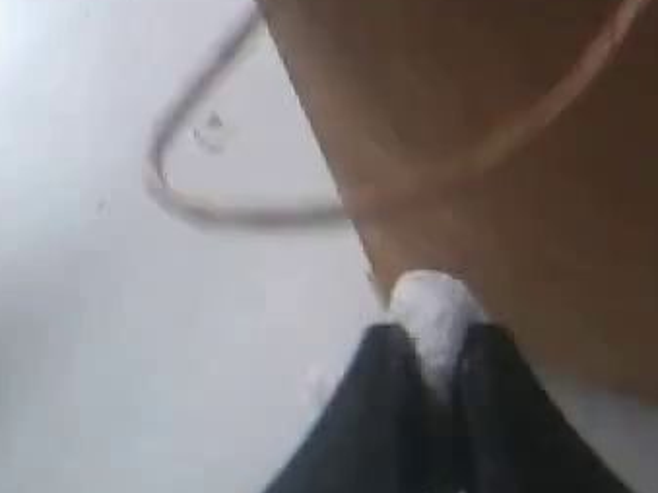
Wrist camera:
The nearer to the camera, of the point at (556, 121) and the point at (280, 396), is the point at (556, 121).
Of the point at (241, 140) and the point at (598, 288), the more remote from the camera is the point at (241, 140).
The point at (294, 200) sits 0.510 metres from the camera.
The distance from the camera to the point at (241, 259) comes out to 0.497 metres.
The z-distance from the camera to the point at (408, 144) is 0.270 metres.
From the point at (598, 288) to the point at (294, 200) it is 0.241 metres.
